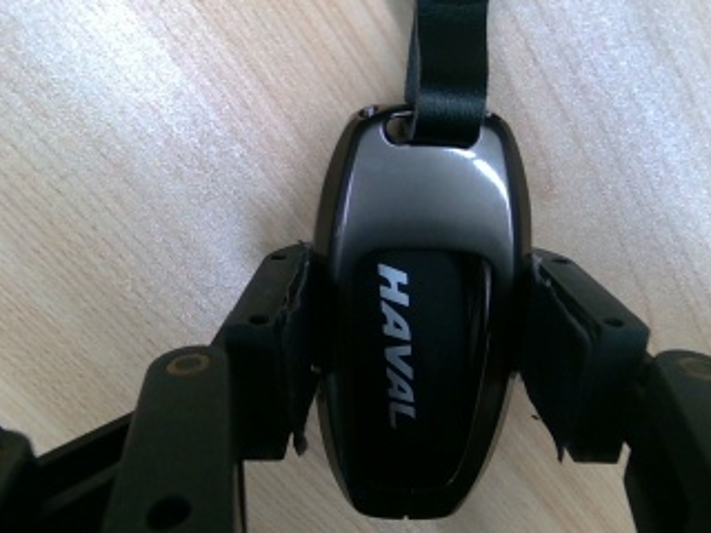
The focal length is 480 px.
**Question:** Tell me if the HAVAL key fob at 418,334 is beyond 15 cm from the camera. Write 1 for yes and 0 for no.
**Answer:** 0

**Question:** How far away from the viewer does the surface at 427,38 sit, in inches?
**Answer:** 2.8 in

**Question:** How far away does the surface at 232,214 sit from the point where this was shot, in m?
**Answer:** 0.106 m

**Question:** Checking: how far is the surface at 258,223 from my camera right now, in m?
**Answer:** 0.106 m

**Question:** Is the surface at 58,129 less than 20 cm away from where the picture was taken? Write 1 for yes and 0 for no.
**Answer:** 1

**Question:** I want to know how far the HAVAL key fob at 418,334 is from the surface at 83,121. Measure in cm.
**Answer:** 8.1 cm

